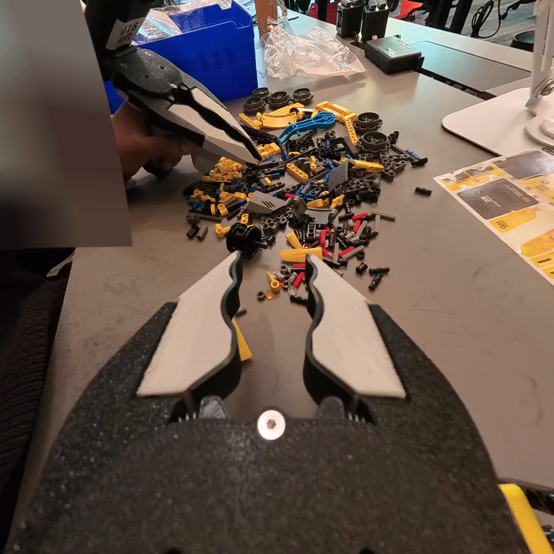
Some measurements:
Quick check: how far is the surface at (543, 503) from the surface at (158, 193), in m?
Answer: 0.400 m.
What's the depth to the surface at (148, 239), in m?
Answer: 0.264 m.
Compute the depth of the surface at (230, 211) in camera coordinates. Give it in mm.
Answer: 270 mm.
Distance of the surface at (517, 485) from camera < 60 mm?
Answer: No.
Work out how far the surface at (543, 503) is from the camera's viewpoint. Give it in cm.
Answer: 9.5 cm.
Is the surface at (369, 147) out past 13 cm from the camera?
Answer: Yes.
